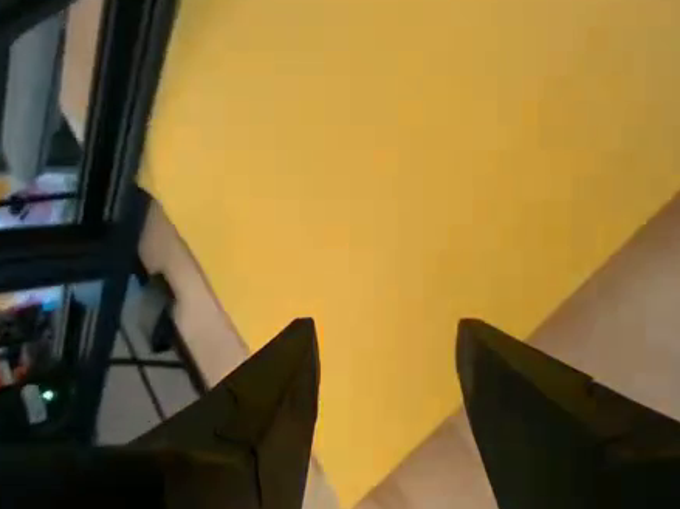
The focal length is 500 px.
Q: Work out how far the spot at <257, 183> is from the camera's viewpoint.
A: 0.231 m
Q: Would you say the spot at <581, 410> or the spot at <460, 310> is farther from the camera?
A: The spot at <460, 310>
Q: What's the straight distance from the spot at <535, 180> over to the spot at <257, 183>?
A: 0.133 m
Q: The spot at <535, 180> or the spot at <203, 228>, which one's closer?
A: The spot at <535, 180>
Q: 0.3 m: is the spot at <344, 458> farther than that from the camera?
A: No
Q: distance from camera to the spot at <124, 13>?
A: 0.281 m
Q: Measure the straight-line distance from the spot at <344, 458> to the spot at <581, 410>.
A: 0.163 m
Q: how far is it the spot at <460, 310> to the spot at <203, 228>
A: 0.164 m
